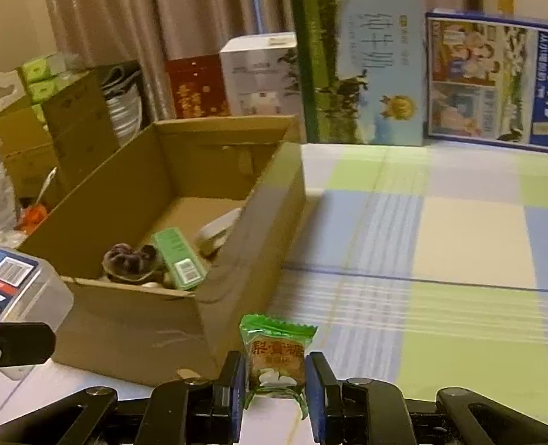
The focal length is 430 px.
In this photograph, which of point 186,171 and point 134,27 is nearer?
point 186,171

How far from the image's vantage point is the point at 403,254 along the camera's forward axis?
1.638ft

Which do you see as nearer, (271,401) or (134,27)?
(271,401)

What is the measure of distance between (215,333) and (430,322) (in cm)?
21.8

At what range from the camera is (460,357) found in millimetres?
367

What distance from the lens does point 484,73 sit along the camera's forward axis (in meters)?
0.64

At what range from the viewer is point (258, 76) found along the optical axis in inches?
28.50

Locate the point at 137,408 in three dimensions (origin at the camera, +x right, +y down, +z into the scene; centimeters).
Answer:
(-3.0, 4.0, 8.6)

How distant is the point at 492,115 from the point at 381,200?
0.28 meters

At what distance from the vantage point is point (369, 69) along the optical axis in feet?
2.19

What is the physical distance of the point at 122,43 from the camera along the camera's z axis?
1.76m

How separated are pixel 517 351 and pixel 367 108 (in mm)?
474

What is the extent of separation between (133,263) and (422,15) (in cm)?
53.9

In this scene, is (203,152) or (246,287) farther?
(203,152)

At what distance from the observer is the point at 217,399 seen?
95 millimetres

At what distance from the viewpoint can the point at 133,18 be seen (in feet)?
5.32

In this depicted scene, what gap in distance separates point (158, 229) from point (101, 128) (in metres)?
1.07

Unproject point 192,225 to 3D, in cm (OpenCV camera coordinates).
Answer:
(-11.3, 0.3, 60.3)

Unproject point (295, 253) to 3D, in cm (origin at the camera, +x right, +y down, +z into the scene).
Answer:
(2.6, 3.8, 52.9)

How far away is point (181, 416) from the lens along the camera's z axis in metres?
0.08

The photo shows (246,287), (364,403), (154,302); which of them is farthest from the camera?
(246,287)

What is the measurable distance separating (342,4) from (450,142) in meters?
0.30

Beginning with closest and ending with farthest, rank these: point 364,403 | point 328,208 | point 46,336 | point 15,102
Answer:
1. point 364,403
2. point 46,336
3. point 328,208
4. point 15,102
